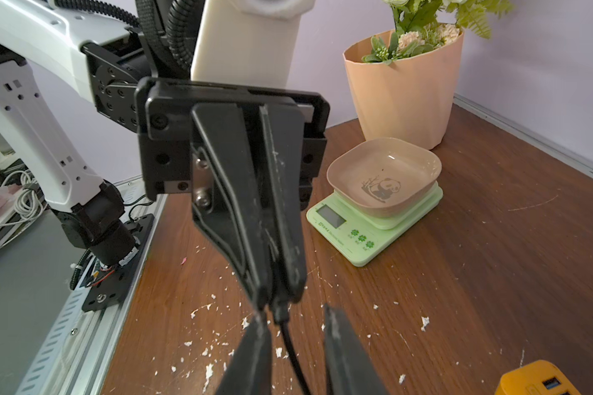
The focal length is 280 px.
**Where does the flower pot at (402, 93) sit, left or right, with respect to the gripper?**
Right

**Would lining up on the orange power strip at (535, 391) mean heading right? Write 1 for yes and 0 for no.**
1

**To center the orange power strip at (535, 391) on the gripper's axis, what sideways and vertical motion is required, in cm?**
19.1cm right and 15.2cm down

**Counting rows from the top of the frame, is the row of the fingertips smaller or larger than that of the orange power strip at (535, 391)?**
Smaller

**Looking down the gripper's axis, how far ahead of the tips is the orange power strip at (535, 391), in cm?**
~6.0cm

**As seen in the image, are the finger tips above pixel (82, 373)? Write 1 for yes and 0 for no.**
1

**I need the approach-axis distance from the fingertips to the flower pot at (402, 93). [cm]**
~38.9cm

